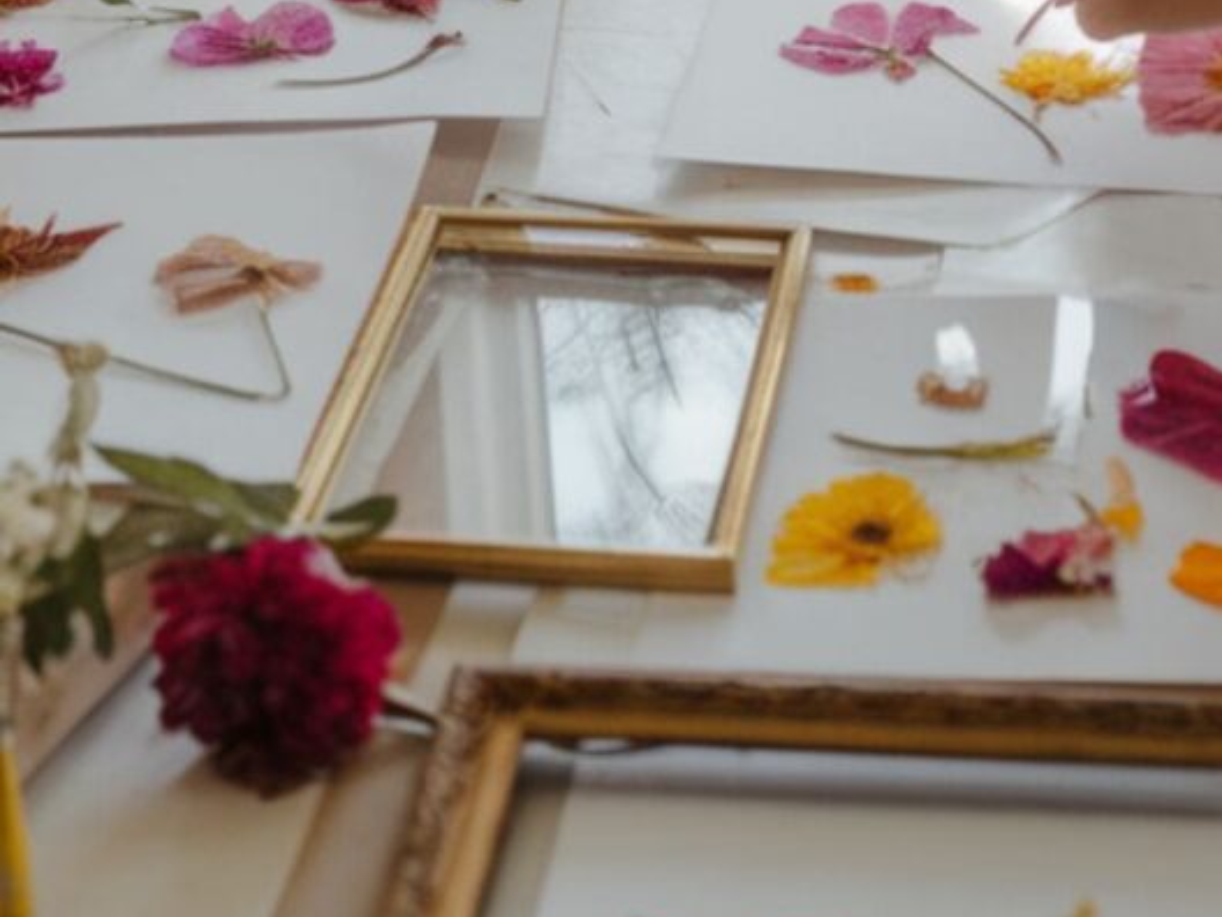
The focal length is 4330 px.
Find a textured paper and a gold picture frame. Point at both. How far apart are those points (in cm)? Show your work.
Textured paper: at (1098, 137), depth ≈ 129.9 cm
Gold picture frame: at (623, 285), depth ≈ 122.9 cm
Offset across the image ≈ 14.6 cm
Depth offset = 129.9 - 122.9 = 7.0 cm
Total distance = √(offset across the image² + depth offset²) = √(14.6² + 7.0²) = 16.2 cm
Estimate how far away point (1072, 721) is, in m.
1.05
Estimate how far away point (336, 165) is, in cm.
128.7
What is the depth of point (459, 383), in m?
1.19
